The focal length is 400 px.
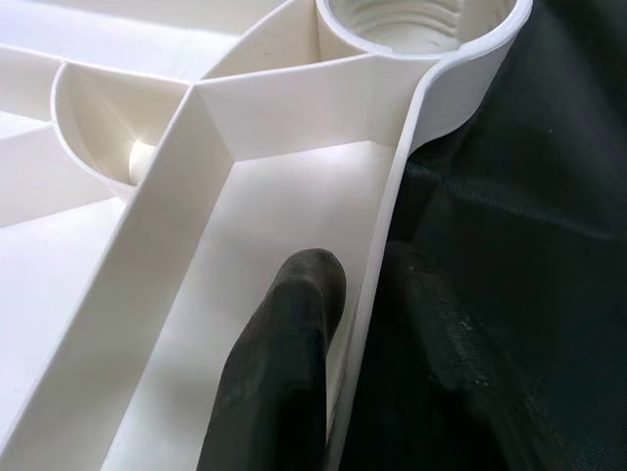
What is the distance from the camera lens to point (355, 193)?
0.127m

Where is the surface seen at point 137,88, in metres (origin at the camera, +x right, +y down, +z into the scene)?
(-0.057, -0.046, 0.126)

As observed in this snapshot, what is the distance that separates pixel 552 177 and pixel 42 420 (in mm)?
146

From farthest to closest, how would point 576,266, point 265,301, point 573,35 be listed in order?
point 573,35 → point 576,266 → point 265,301

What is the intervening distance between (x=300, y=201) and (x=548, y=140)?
0.081 meters

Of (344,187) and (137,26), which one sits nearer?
(344,187)

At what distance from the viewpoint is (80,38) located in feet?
0.574

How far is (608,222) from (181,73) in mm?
157

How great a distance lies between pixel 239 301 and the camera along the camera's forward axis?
0.118 meters

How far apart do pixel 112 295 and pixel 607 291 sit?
126mm

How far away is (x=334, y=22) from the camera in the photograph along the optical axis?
4.62 inches

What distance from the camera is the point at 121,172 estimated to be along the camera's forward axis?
13.6 centimetres

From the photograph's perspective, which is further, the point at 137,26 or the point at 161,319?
the point at 137,26

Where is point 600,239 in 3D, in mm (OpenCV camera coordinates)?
(79, 2, 111)

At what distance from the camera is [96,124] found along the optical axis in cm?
13.0

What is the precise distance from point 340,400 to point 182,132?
3.40 inches

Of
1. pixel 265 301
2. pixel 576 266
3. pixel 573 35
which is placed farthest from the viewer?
pixel 573 35

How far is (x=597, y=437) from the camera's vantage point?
0.087 meters

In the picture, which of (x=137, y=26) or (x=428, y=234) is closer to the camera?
(x=428, y=234)

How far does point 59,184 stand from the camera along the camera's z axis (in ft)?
0.436

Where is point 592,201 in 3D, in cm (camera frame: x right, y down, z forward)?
(8.1, -1.0, 11.6)

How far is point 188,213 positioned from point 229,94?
38 mm

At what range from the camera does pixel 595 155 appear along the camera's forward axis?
0.123 metres
